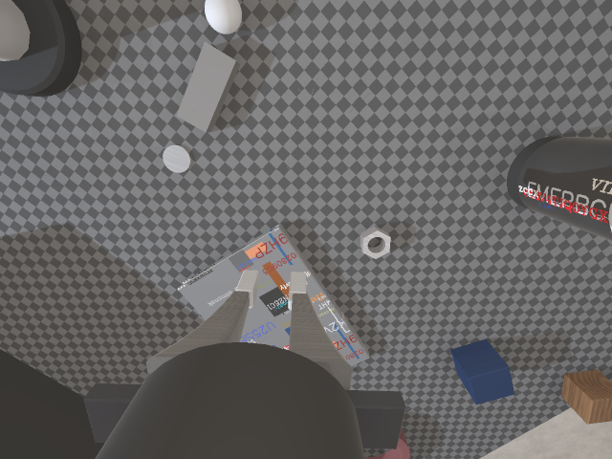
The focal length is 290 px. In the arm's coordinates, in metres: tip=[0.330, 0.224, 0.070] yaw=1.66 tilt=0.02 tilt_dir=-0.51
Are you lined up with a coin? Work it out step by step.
Coin: pixel (177, 159)
Going straight down, the gripper lands at: (287, 215)
Error right in the picture ≈ -0.099 m
Error up in the picture ≈ 0.048 m
Picture right, in the arm's axes = (cos(yaw), sin(yaw)) = (cos(1.66), sin(1.66)) = (-0.089, 0.996)
Picture up, in the arm's axes = (-sin(yaw), cos(yaw)) = (-0.996, -0.089)
Move = error right × picture right + error up × picture up = -0.099 × (-0.089, 0.996) + 0.048 × (-0.996, -0.089) = (-0.039, -0.103) m
Target = tip + move = (0.330, 0.224) + (-0.039, -0.103) = (0.291, 0.121) m
Length of the move = √((-0.039)² + (-0.103)²) = 0.110 m
Lined up (within 0.02 m)? 0.110 ≥ 0.02, so no
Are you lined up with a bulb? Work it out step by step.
Bulb: pixel (224, 15)
Going straight down, the gripper lands at: (287, 215)
Error right in the picture ≈ -0.047 m
Error up in the picture ≈ 0.152 m
Picture right, in the arm's axes = (cos(yaw), sin(yaw)) = (cos(1.66), sin(1.66)) = (-0.089, 0.996)
Picture up, in the arm's axes = (-sin(yaw), cos(yaw)) = (-0.996, -0.089)
Move = error right × picture right + error up × picture up = -0.047 × (-0.089, 0.996) + 0.152 × (-0.996, -0.089) = (-0.147, -0.060) m
Target = tip + move = (0.330, 0.224) + (-0.147, -0.060) = (0.183, 0.164) m
Length of the move = √((-0.147)² + (-0.060)²) = 0.159 m
Lined up (within 0.02 m)? 0.159 ≥ 0.02, so no
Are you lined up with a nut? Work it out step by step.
Nut: pixel (380, 248)
Going straight down, the gripper lands at: (287, 215)
Error right in the picture ≈ 0.092 m
Error up in the picture ≈ -0.026 m
Picture right, in the arm's axes = (cos(yaw), sin(yaw)) = (cos(1.66), sin(1.66)) = (-0.089, 0.996)
Picture up, in the arm's axes = (-sin(yaw), cos(yaw)) = (-0.996, -0.089)
Move = error right × picture right + error up × picture up = 0.092 × (-0.089, 0.996) + (-0.026) × (-0.996, -0.089) = (0.018, 0.094) m
Target = tip + move = (0.330, 0.224) + (0.018, 0.094) = (0.348, 0.318) m
Length of the move = √(0.018² + 0.094²) = 0.096 m
Lined up (within 0.02 m)? 0.096 ≥ 0.02, so no
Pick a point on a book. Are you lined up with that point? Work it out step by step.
Book: pixel (272, 294)
Going straight down, the gripper lands at: (287, 215)
Error right in the picture ≈ -0.012 m
Error up in the picture ≈ -0.080 m
Picture right, in the arm's axes = (cos(yaw), sin(yaw)) = (cos(1.66), sin(1.66)) = (-0.089, 0.996)
Picture up, in the arm's axes = (-sin(yaw), cos(yaw)) = (-0.996, -0.089)
Move = error right × picture right + error up × picture up = -0.012 × (-0.089, 0.996) + (-0.080) × (-0.996, -0.089) = (0.081, -0.005) m
Target = tip + move = (0.330, 0.224) + (0.081, -0.005) = (0.411, 0.219) m
Length of the move = √(0.081² + (-0.005)²) = 0.081 m
Lined up (within 0.02 m)? 0.081 ≥ 0.02, so no
